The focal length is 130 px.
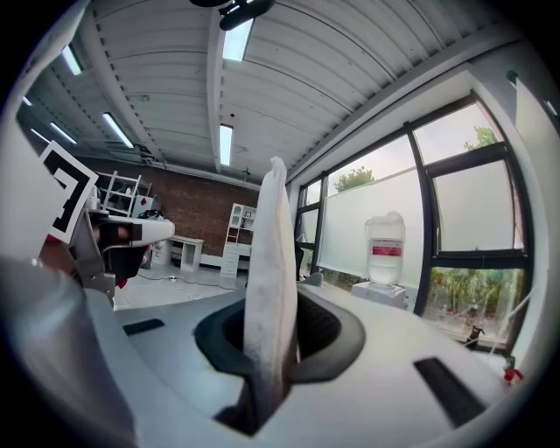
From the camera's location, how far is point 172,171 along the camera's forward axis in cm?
295.5

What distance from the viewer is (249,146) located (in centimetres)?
246.4

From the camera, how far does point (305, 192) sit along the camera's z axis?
3295mm

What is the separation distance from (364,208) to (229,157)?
8.303ft

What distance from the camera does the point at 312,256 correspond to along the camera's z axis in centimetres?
233.0

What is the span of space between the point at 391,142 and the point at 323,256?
6.661 ft

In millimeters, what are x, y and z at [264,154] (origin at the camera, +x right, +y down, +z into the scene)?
(-432, -1461, 2689)

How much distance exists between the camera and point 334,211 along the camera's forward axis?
7.116 feet

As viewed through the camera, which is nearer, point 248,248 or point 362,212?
point 362,212

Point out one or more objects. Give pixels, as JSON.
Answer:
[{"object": "cushion", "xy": [272, 255]}]

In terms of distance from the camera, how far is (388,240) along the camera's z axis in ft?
2.26

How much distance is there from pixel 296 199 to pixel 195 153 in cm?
287.5

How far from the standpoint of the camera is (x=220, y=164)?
307.2 cm

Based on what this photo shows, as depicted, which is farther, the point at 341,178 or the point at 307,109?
the point at 341,178

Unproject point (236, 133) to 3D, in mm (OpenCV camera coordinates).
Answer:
(-884, -1624, 2098)

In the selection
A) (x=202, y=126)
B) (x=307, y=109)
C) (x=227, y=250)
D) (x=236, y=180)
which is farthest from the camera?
(x=236, y=180)

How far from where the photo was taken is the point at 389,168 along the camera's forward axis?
130.3 centimetres

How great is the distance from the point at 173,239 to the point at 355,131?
404.6 centimetres
